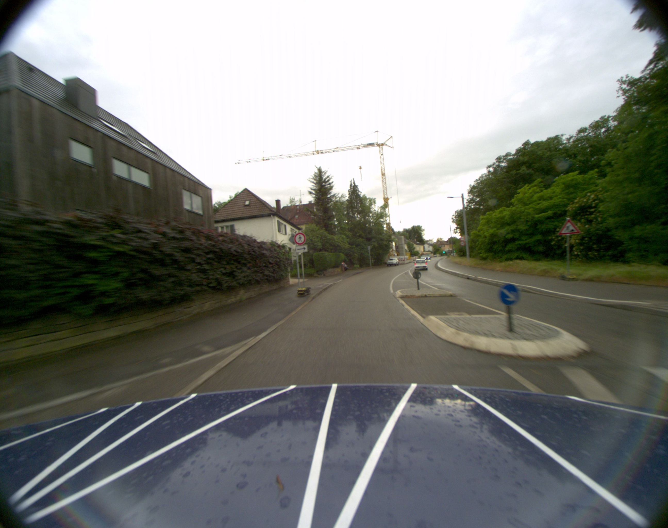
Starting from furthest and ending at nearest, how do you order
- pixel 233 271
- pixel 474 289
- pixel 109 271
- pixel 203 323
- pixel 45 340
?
pixel 474 289, pixel 233 271, pixel 203 323, pixel 109 271, pixel 45 340

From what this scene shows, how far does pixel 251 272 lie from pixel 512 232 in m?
20.8

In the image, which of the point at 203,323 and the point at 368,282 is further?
the point at 368,282

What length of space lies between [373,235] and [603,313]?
38.0 m

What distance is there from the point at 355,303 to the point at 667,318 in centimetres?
832

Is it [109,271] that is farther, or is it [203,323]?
[203,323]

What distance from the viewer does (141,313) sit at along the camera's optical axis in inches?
217

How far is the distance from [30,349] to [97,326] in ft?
2.83

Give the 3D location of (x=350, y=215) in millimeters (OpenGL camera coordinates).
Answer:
(3024, 10071, -46765)

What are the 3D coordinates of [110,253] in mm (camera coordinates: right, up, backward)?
(-4532, 276, -4733)

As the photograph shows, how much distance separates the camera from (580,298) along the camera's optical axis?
28.4ft

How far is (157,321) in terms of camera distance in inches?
231

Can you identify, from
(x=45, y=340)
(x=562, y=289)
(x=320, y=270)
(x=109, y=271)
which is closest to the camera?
(x=45, y=340)

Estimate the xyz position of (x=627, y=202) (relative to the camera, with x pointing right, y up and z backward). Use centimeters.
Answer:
(1528, 333, -1227)

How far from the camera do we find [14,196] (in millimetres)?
7654

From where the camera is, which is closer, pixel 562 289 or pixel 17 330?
pixel 17 330

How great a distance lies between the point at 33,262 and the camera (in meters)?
3.91

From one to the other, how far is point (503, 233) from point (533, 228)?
6.83 feet

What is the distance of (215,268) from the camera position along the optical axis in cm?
826

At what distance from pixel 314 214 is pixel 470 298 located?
3006cm

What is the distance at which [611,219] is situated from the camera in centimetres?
1417

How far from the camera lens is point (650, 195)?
11326 millimetres

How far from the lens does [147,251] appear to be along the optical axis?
5427 millimetres
